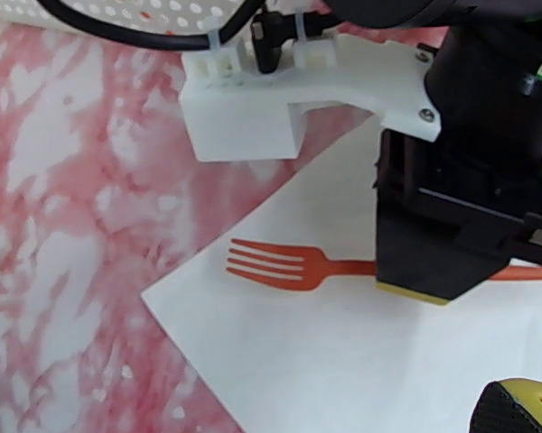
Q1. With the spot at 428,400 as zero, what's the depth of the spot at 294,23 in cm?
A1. -7.2

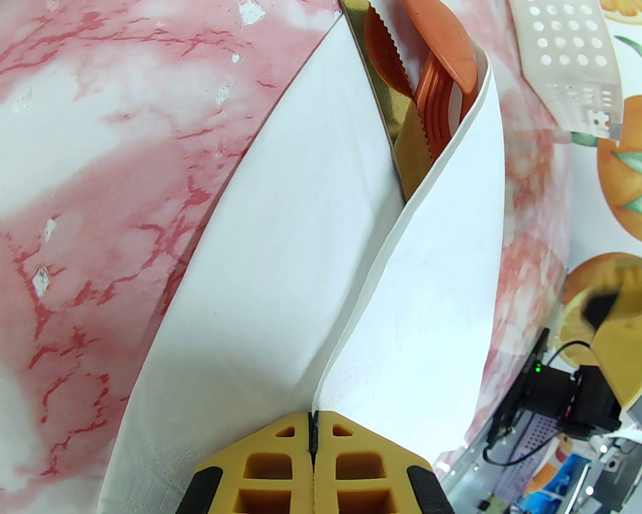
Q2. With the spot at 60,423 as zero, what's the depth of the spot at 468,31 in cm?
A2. 7.5

